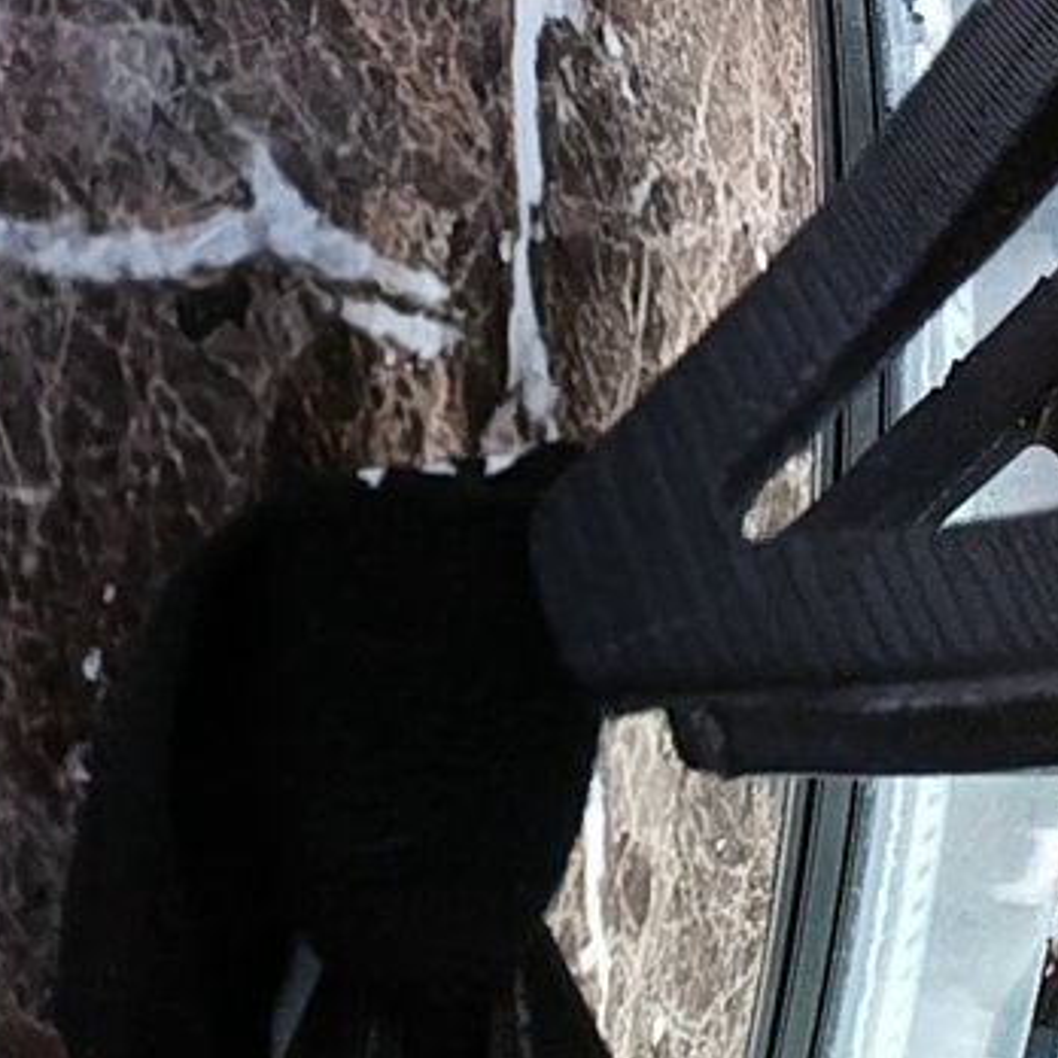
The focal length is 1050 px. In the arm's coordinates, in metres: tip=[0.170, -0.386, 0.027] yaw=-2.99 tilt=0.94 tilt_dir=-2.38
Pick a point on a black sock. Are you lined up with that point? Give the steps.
Black sock: at (342, 770)
Where the gripper would land if lowered vertically: (353, 925)
Gap right in the picture: about -0.017 m
Gap up in the picture: about 0.024 m
Picture right, in the arm's axes = (cos(yaw), sin(yaw)) = (cos(-2.99), sin(-2.99)) = (-0.989, -0.151)
Picture up, in the arm's axes = (-sin(yaw), cos(yaw)) = (0.151, -0.989)
Move = gap right * picture right + gap up * picture up = -0.017 * (-0.989, -0.151) + 0.024 * (0.151, -0.989) = (0.020, -0.021) m
Goal = tip + move = (0.170, -0.386) + (0.020, -0.021) = (0.190, -0.407) m
Length of the move = sqrt(0.020^2 + (-0.021)^2) = 0.029 m
Lined up (within 0.02 m)? 0.029 >= 0.02, so no
